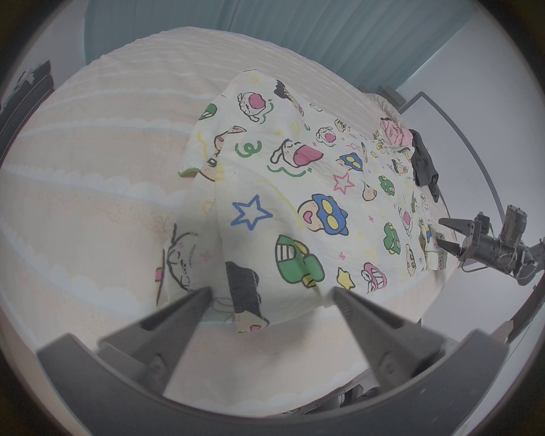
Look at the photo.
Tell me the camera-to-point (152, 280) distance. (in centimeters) 6.9 centimetres.
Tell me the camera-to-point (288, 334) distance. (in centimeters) 8.6 centimetres.
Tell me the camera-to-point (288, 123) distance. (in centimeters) 14.9 centimetres.
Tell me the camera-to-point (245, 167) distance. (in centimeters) 11.3 centimetres.
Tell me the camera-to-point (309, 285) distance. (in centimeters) 9.2 centimetres.
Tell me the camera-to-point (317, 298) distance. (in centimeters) 9.1 centimetres.
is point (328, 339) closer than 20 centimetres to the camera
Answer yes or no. Yes.
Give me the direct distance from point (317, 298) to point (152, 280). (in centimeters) roughly 10.7 centimetres
